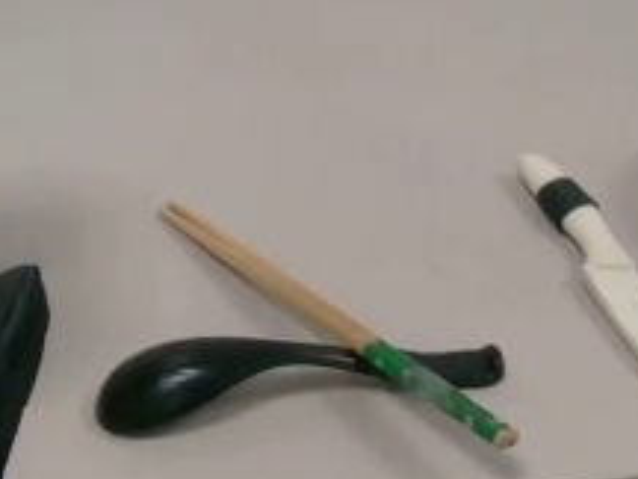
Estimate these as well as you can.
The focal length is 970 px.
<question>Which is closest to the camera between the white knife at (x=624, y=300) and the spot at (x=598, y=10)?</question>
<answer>the white knife at (x=624, y=300)</answer>
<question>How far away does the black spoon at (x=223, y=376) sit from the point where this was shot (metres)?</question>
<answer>0.369 metres</answer>
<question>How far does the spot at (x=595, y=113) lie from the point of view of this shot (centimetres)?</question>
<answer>57.6 centimetres</answer>
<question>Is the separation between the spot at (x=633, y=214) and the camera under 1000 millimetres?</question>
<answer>yes</answer>
